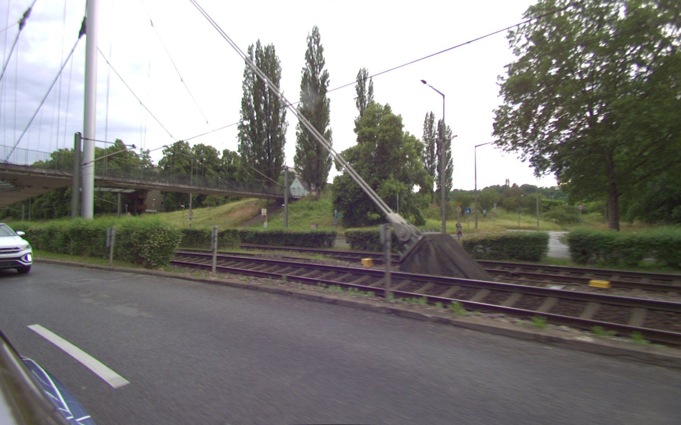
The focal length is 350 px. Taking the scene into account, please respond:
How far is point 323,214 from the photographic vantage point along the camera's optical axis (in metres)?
49.3

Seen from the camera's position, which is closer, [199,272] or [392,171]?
[199,272]

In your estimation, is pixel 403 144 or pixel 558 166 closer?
pixel 558 166

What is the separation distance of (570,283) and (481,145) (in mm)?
40175

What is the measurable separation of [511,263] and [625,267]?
315 centimetres

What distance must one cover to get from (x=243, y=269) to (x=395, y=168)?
3315cm

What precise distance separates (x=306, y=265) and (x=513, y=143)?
20.8 metres

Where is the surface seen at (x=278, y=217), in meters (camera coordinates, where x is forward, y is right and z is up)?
(50.72, -8.10, -0.93)

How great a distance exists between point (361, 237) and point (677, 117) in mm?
16917

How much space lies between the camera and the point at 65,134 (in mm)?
36389

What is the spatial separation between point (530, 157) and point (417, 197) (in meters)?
16.6

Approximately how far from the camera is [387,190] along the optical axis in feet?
124

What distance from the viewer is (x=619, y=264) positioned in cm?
1129

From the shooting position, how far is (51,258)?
13.8m

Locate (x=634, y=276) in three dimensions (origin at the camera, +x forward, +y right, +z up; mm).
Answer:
(9739, 8222, -1737)

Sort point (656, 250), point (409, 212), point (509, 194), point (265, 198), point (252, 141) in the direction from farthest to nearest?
1. point (509, 194)
2. point (252, 141)
3. point (265, 198)
4. point (409, 212)
5. point (656, 250)

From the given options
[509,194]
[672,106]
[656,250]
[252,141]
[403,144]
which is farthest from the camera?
[509,194]

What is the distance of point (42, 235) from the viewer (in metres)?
16.9

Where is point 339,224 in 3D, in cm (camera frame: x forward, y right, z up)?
(4510, 58, -164)

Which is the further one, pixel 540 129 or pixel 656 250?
pixel 540 129

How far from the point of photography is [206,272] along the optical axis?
40.1 ft

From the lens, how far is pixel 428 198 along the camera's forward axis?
40.8 m

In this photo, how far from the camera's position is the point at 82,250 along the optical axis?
14.7 m
